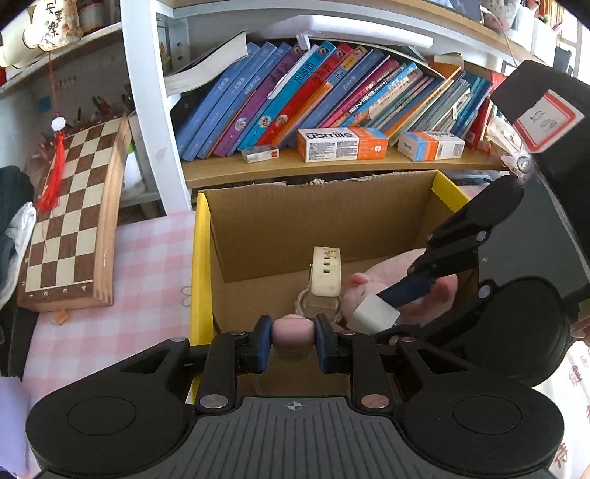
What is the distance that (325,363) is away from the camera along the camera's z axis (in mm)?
96

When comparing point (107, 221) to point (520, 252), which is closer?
point (520, 252)

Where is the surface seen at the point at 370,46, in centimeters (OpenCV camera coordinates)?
(12.2, -34.2, 34.6)

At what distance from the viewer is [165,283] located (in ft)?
0.961

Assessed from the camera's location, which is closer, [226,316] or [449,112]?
[226,316]

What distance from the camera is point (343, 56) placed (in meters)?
0.353

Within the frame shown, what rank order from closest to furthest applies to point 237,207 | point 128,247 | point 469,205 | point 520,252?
point 520,252 < point 469,205 < point 237,207 < point 128,247

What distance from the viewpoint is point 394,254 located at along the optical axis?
1.050 feet

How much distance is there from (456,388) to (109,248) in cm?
34.5

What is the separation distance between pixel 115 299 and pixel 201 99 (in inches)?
12.60

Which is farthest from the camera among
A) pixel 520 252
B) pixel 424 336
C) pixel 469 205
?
pixel 469 205

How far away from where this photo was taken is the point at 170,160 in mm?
331

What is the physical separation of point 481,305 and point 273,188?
17.9 cm

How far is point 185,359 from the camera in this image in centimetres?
8.6

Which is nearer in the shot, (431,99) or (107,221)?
(107,221)

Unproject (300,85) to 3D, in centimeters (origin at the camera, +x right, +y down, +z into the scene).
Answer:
(0.7, -26.6, 37.5)

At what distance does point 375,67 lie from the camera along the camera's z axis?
366 mm

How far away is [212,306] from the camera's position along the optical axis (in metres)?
0.163

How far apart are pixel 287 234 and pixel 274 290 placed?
65 mm

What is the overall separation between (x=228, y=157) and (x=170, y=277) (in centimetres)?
23.0

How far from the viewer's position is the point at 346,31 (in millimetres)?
240

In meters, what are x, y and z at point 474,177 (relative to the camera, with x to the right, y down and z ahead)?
(0.399, -0.174, 0.507)

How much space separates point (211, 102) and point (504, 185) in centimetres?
40.1
